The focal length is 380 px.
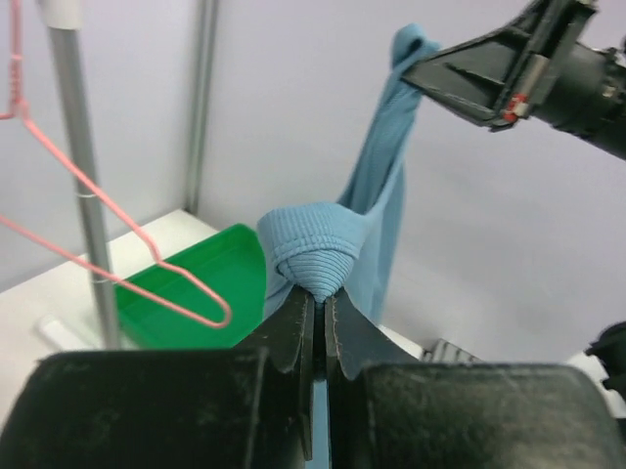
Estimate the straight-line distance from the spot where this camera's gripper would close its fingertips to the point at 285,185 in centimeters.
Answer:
76.1

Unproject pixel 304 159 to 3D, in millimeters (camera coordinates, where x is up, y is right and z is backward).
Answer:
(166, -29, -843)

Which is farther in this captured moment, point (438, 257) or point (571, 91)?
point (438, 257)

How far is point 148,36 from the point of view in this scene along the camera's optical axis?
71.2 centimetres

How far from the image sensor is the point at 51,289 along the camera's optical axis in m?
0.711

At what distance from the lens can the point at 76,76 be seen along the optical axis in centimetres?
30.3

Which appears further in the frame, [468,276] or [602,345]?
[468,276]

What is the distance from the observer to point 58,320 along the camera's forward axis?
644 millimetres

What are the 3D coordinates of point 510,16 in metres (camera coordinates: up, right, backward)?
(0.334, 0.293, -0.575)

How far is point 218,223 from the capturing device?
104.7 centimetres

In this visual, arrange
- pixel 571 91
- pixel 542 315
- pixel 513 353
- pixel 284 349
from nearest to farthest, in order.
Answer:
pixel 284 349
pixel 571 91
pixel 542 315
pixel 513 353

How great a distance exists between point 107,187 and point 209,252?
25.1cm

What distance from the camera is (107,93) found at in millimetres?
694

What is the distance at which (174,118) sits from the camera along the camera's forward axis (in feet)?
2.850

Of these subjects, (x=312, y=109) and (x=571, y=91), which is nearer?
(x=571, y=91)

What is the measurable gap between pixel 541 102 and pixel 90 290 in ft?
2.575

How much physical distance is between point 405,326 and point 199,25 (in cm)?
80.6

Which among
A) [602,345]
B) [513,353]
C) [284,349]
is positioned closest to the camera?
[284,349]

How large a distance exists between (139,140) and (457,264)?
71.5 cm

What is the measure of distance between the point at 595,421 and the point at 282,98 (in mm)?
841

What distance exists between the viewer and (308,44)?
735mm

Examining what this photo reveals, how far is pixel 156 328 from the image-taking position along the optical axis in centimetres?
70.0

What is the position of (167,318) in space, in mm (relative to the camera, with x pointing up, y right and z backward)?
(-158, -287, -727)

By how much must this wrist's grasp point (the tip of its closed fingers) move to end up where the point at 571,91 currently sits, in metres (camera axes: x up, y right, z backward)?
(0.125, 0.185, -0.128)

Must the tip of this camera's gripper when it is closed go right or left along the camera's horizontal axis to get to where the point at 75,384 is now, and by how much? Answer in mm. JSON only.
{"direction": "left", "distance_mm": 22}

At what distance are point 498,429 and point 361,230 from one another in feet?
0.378

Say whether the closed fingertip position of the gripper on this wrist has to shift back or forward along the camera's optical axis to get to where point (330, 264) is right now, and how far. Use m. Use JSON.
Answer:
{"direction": "back", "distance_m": 0.023}
